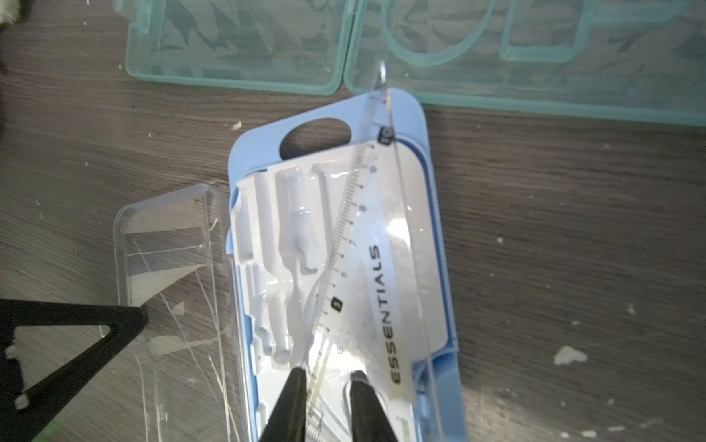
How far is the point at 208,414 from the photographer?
16.3 centimetres

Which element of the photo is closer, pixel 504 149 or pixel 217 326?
pixel 504 149

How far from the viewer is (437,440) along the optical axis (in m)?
0.107

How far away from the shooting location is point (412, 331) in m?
0.109

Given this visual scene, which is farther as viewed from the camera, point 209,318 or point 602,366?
point 209,318

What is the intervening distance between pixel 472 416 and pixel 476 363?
0.022 metres

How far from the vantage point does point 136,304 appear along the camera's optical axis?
182mm

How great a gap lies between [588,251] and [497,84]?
7.3 centimetres

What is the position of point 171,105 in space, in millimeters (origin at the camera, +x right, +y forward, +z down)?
(-121, 173, -71)

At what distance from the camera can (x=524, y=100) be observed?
117 millimetres

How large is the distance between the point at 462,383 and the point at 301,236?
96 mm

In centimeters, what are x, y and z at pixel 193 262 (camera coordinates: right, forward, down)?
(-10.3, 16.7, 2.5)

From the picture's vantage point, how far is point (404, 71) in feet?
0.424

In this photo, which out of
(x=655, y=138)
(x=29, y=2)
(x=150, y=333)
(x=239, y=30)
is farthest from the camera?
(x=29, y=2)

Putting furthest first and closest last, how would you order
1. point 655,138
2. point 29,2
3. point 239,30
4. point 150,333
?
1. point 29,2
2. point 150,333
3. point 239,30
4. point 655,138

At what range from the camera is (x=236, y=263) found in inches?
5.39

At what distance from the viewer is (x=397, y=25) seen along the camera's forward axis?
13.1 cm

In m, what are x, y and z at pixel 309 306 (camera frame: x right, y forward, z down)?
(-0.021, 0.126, 0.038)

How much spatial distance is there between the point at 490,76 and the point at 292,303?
0.425 ft

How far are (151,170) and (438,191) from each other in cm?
18.7

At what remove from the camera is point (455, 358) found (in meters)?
0.110

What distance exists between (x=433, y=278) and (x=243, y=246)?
0.091 meters
